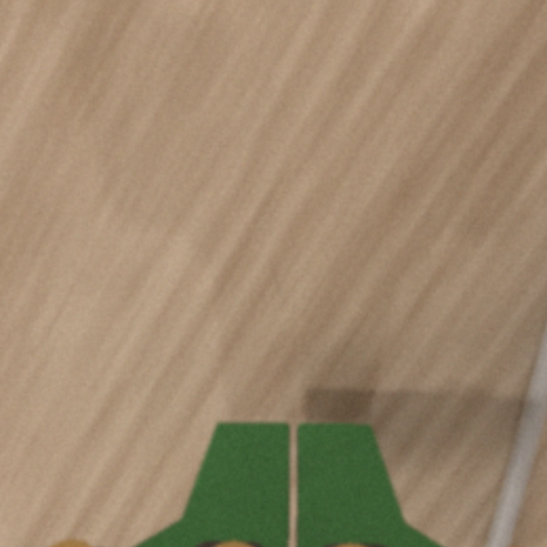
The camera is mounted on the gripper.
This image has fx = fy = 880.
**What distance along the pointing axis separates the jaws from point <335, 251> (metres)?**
0.011 m more.

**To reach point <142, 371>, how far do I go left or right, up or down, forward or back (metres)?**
You'd move 0.021 m left, 0.009 m up and 0.011 m forward.

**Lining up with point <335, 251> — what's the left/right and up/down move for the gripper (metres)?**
Adjust 0.005 m right and 0.027 m up.

